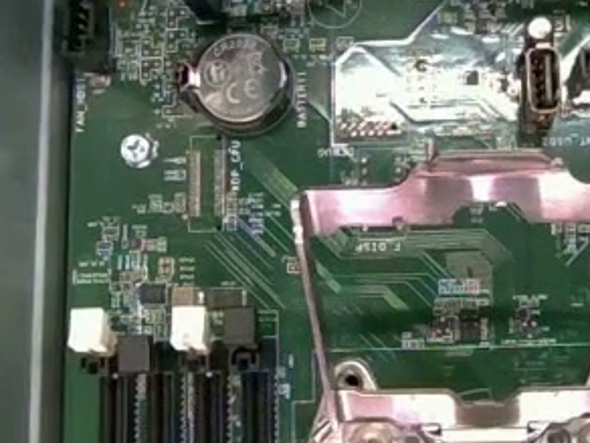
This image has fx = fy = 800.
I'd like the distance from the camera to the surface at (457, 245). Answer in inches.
Approximately 6.7 inches
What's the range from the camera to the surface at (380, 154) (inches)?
Approximately 7.0 inches
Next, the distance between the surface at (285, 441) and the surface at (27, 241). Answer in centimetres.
Approximately 6.8 centimetres
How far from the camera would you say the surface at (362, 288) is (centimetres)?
Approximately 17.3 centimetres
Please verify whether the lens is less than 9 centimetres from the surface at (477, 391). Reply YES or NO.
NO
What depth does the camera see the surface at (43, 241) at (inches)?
Approximately 7.2 inches
